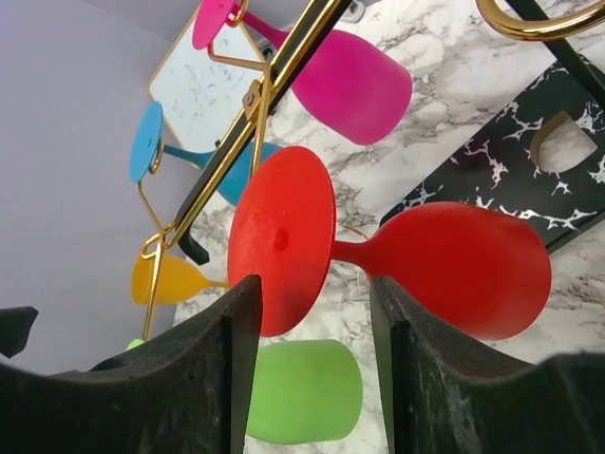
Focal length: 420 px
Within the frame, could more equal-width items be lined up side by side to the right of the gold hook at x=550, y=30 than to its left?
No
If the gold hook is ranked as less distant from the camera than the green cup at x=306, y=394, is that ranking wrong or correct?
Correct
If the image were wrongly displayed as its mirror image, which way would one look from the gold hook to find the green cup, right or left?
Right
